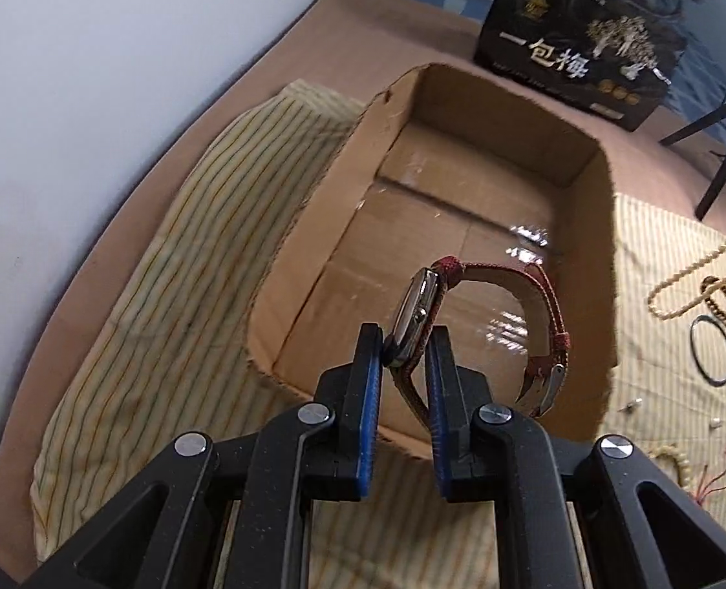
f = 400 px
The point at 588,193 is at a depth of 26.3 cm.
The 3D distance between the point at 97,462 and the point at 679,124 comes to 77.6 cm.
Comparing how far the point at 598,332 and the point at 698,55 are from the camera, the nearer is the point at 598,332.
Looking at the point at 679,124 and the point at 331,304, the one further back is the point at 679,124.
